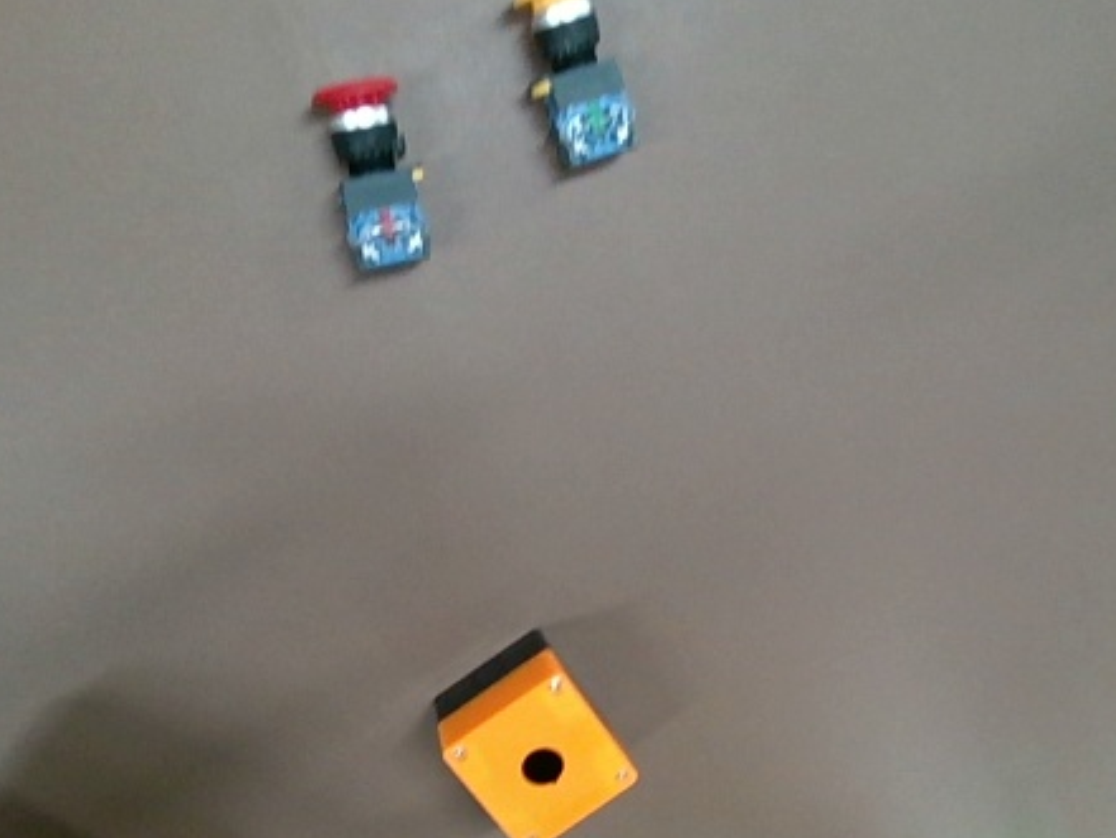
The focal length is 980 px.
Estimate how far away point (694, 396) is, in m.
0.517
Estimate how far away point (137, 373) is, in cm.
45.5
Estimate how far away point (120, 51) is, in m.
0.415
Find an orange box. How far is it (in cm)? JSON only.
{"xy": [525, 737], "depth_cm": 48.7}
